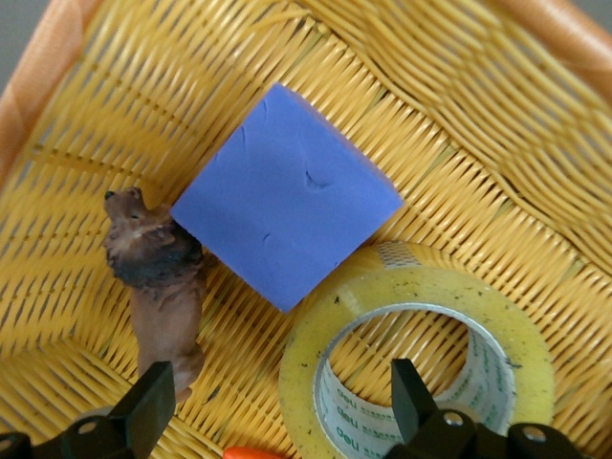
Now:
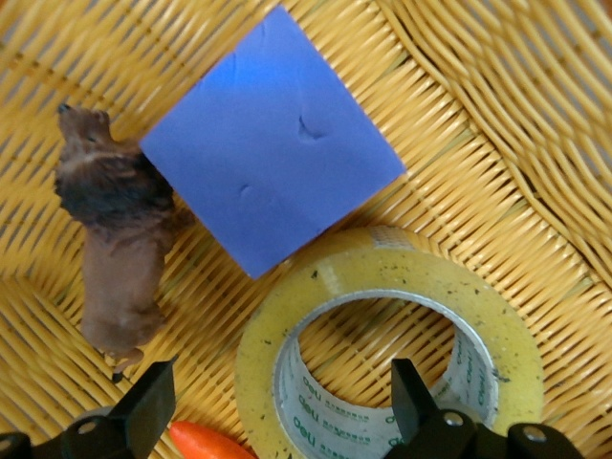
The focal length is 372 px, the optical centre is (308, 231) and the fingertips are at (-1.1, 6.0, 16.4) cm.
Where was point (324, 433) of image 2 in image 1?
[365, 438]
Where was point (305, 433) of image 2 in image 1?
[349, 440]
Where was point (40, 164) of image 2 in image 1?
[75, 236]
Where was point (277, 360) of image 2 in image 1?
[315, 379]
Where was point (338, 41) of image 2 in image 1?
[323, 86]
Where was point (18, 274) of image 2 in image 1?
[63, 336]
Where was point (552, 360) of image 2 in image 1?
[559, 339]
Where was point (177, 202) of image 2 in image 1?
[206, 253]
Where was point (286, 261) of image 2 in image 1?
[311, 293]
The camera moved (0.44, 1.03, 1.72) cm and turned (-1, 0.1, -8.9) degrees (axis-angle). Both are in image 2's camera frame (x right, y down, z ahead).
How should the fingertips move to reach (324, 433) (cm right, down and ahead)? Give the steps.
Same point in image 1: (365, 438)
Lens distortion: small
Corrected for the turn = (365, 438) rotated by (1, -0.1, 8.9) degrees = (332, 436)
Disparity in x = 332 − 324 = 8 px, too small to triangulate
Depth by eye ≈ 15.7 cm
Right of the camera ≈ 0.7 cm
Down from the camera ≈ 8.7 cm
From the fingertips = (right, down, depth) − fingertips = (0.7, 8.7, 15.7) − (-1.1, 6.0, 16.4) = (1.8, 2.7, -0.7) cm
Is that point where the fingertips would close? no
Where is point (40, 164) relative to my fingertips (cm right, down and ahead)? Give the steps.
Same point in image 1: (75, 236)
Lens distortion: small
Corrected for the turn = (75, 236) rotated by (1, -0.1, 8.9) degrees = (76, 193)
Disparity in x = 76 − 40 = 36 px
Pixels from centre = 76 − 308 = -232 px
Depth = (focal length × move right − pixels from centre × move ahead) / disparity = (372 × 0.44 − (-232) × 1.72) / 36 = (163.68 − (-399.04)) / 36 = 562.72 / 36 = 15.6 cm
Right of the camera ≈ -11.4 cm
Down from the camera ≈ -2.8 cm
From the fingertips = (right, down, depth) − fingertips = (-11.4, -2.8, 15.6) − (-1.1, 6.0, 16.4) = (-10.3, -8.8, -0.8) cm
Is that point where the fingertips would close? no
